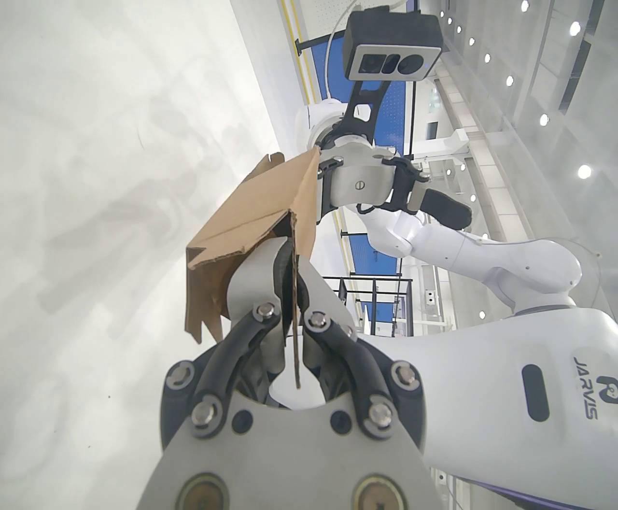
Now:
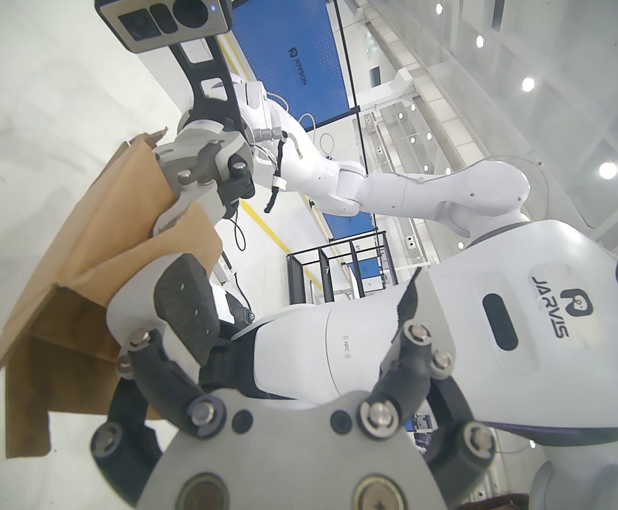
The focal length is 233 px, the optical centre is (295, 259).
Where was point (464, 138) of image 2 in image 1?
[508, 208]
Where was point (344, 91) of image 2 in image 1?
[403, 137]
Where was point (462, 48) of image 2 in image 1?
[524, 122]
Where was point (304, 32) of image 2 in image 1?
hidden
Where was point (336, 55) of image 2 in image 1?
[404, 104]
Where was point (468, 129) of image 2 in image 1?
[514, 200]
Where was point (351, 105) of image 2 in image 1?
[406, 152]
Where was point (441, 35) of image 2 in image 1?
[506, 106]
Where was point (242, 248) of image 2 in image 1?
hidden
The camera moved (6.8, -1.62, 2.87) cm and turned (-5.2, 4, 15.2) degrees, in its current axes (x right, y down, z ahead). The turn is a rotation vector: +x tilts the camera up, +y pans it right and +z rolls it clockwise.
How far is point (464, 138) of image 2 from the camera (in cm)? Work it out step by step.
In image 1: (508, 208)
Lens distortion: too large to triangulate
Estimated depth: about 418.6 cm
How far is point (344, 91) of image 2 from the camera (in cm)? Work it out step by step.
In image 1: (403, 137)
Lens distortion: small
With the camera's turn undone = (403, 137) rotated by (5.2, -4, -15.2) degrees = (350, 89)
Parallax in x = 350 - 344 = 6 px, too small to triangulate
Estimated depth: about 267.1 cm
